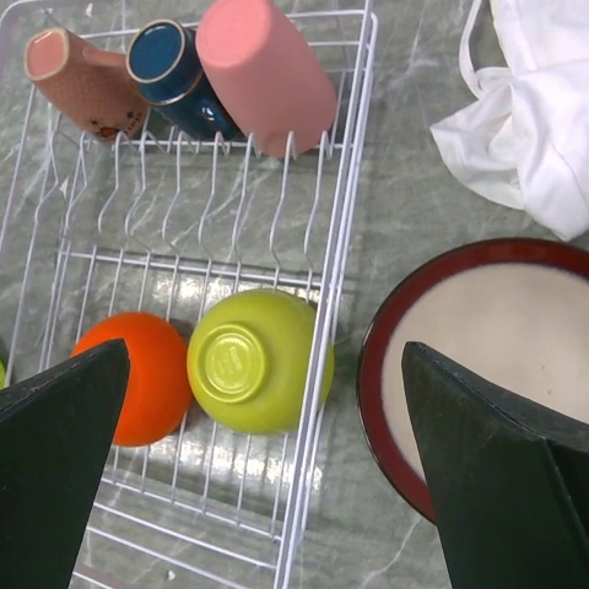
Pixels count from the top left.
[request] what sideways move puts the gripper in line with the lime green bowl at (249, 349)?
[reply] 0.014 m left
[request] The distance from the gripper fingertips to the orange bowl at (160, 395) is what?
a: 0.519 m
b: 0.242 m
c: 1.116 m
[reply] b
